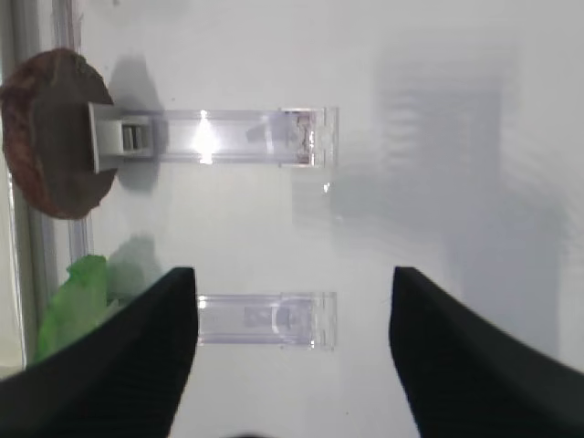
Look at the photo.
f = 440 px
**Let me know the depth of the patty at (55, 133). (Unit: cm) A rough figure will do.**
21

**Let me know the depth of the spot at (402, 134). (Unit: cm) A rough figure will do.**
28

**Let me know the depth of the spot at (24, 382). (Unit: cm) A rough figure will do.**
7

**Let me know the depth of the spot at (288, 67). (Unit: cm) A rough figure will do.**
28

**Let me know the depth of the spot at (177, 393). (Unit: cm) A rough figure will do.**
11

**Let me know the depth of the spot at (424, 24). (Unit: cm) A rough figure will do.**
27

